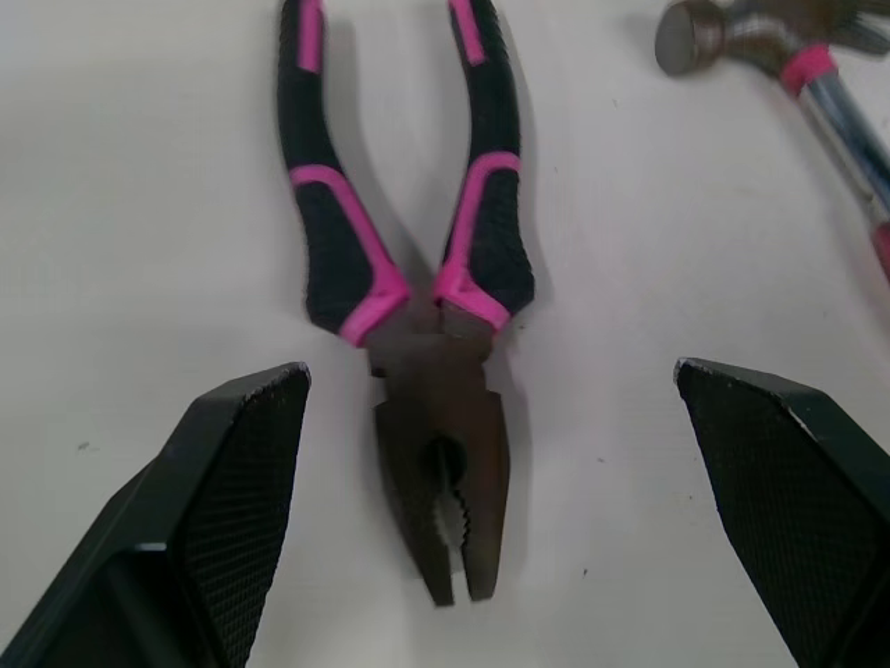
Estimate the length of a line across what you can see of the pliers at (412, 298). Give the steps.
True size ~ 4.9 cm
Endpoints: (306, 308), (533, 287)
Size in the image = sqrt((533 - 306)**2 + (308 - 287)**2) = 228 px
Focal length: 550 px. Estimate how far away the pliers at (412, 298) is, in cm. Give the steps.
Depth = focal length * true size / size in the image = 550 * 4.9 / 228 = 11.8 cm
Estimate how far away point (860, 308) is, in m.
0.15
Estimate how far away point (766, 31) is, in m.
0.15
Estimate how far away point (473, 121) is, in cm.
13.1
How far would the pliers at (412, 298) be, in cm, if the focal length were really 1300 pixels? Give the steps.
Depth = focal length * true size / size in the image = 1300 * 4.9 / 228 = 27.9 cm
